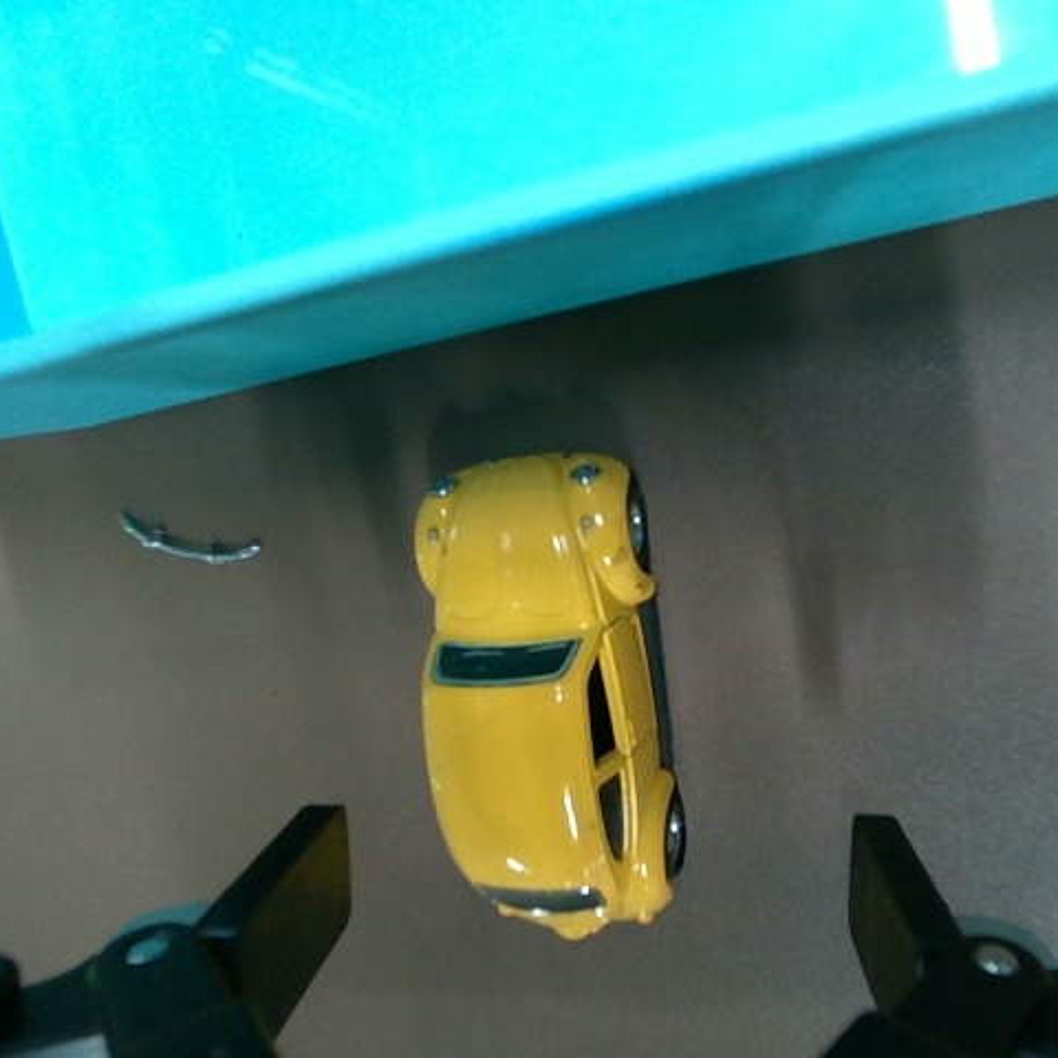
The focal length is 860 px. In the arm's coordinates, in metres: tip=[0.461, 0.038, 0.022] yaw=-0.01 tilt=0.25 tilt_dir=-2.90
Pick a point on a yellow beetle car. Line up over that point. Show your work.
Yellow beetle car: at (545, 706)
Spot straight below the gripper: (603, 857)
Offset right in the image ≈ -0.009 m
Offset up in the image ≈ 0.031 m
Image right, in the arm's axes = (cos(yaw), sin(yaw)) = (cos(-0.01), sin(-0.01)) = (1.000, -0.010)
Image up, in the arm's axes = (-sin(yaw), cos(yaw)) = (0.010, 1.000)
Move = offset right · image right + offset up · image up = -0.009 · (1.000, -0.010) + 0.031 · (0.010, 1.000) = (-0.009, 0.031) m
Goal = tip + move = (0.461, 0.038) + (-0.009, 0.031) = (0.452, 0.069) m
Distance to move = √((-0.009)² + 0.031²) = 0.032 m
Already lined up (within 0.02 m)? 0.032 ≥ 0.02, so no
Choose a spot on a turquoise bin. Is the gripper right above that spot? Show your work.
Turquoise bin: at (494, 131)
Spot straight below the gripper: (603, 857)
Offset right in the image ≈ -0.029 m
Offset up in the image ≈ 0.145 m
Image right, in the arm's axes = (cos(yaw), sin(yaw)) = (cos(-0.01), sin(-0.01)) = (1.000, -0.010)
Image up, in the arm's axes = (-sin(yaw), cos(yaw)) = (0.010, 1.000)
Move = offset right · image right + offset up · image up = -0.029 · (1.000, -0.010) + 0.145 · (0.010, 1.000) = (-0.028, 0.145) m
Goal = tip + move = (0.461, 0.038) + (-0.028, 0.145) = (0.433, 0.183) m
Distance to move = √((-0.028)² + 0.145²) = 0.148 m
Lined up (within 0.02 m)? 0.148 ≥ 0.02, so no
